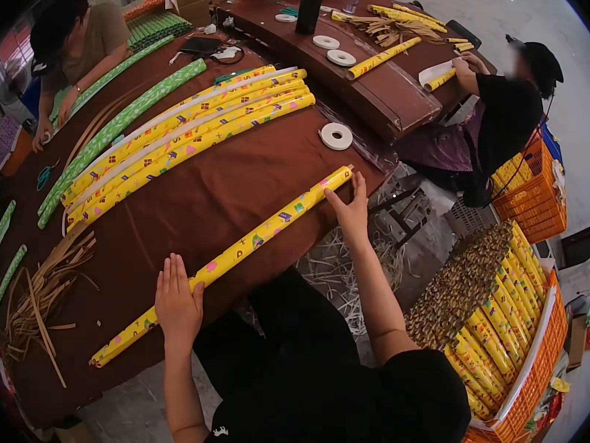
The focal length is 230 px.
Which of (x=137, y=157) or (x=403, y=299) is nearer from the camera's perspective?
(x=137, y=157)

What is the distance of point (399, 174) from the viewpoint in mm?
1412

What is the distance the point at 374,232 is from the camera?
127.5 centimetres

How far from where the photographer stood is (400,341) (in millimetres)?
315

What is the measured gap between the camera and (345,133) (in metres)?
0.500

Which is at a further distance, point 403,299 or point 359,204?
point 403,299

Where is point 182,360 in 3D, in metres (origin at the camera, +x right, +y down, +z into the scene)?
(-0.186, 0.228, 0.287)

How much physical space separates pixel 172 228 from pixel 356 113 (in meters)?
0.522

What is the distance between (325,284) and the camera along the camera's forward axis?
1.150m

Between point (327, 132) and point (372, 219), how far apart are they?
0.916 meters

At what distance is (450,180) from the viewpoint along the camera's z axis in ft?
2.432

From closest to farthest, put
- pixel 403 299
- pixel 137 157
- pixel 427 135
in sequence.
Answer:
pixel 137 157
pixel 427 135
pixel 403 299

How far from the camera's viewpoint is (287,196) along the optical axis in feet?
1.462

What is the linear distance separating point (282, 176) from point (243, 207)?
0.102 metres

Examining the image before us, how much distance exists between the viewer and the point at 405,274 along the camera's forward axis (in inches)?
58.90

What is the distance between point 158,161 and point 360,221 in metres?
0.428

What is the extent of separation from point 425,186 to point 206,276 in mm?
883

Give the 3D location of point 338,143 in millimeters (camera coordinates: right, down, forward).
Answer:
(98, -176, 487)

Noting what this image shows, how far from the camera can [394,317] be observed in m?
0.371

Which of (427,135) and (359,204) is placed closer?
(359,204)

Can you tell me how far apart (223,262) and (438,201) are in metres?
0.866

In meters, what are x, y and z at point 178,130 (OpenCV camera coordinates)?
(-0.264, -0.206, 0.436)

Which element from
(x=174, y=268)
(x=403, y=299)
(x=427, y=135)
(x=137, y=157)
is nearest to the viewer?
(x=174, y=268)
